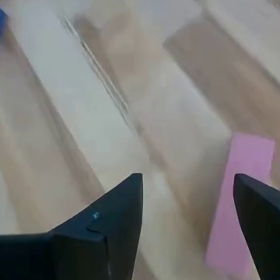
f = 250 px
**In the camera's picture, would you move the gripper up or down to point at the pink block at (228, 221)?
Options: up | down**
down

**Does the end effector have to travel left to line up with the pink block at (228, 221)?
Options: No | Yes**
No

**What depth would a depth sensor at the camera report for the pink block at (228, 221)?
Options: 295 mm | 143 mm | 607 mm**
143 mm

